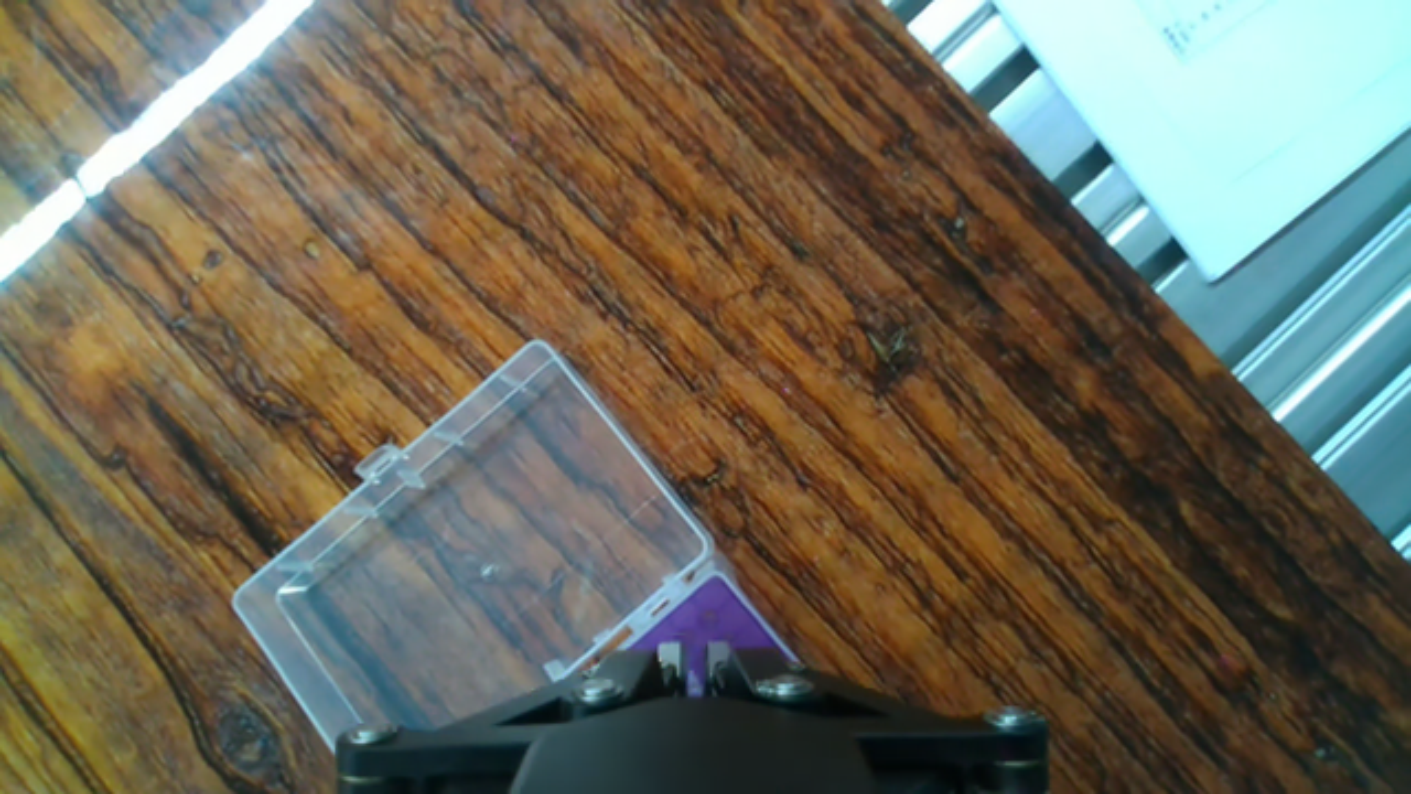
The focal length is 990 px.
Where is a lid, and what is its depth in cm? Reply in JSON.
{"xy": [512, 532], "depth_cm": 32.9}
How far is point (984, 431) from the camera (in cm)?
33.0
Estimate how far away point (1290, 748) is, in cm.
32.8
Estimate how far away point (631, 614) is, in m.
0.32
